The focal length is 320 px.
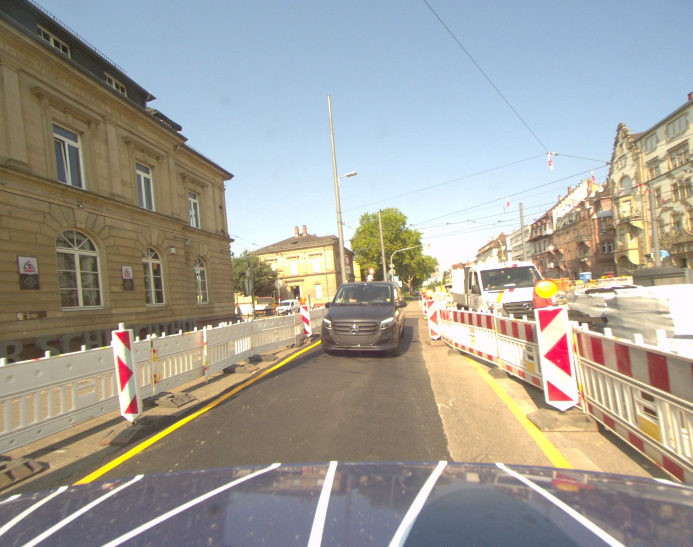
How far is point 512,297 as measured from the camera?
954 cm

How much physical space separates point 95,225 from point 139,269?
234cm

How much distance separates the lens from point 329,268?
4821 cm

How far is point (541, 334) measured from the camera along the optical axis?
3404 millimetres

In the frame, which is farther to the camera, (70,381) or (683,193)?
(683,193)

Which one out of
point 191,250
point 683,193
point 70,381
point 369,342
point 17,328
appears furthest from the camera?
point 683,193

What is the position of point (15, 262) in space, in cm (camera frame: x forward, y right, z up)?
(910, -970, 32)

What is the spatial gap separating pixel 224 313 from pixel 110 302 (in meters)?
8.18

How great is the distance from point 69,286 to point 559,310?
15.3m

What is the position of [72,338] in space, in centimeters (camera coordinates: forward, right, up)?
(985, -878, -208)

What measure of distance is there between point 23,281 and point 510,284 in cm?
1588

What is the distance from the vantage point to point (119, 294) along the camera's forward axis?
12.3 m

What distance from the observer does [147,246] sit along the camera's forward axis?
14033 millimetres

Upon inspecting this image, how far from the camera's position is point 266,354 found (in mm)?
8709

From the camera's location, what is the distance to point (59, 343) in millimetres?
9728

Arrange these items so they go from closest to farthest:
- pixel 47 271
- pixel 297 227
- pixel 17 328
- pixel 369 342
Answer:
pixel 369 342
pixel 17 328
pixel 47 271
pixel 297 227

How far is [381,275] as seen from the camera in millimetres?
70748

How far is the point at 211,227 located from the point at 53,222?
9650mm

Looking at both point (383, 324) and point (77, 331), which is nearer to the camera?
point (383, 324)

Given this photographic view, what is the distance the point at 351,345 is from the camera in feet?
23.9

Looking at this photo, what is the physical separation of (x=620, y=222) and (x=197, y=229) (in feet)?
178

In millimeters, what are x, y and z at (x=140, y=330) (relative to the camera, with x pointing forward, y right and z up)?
(12349, -8224, -2260)

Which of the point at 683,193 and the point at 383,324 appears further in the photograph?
the point at 683,193
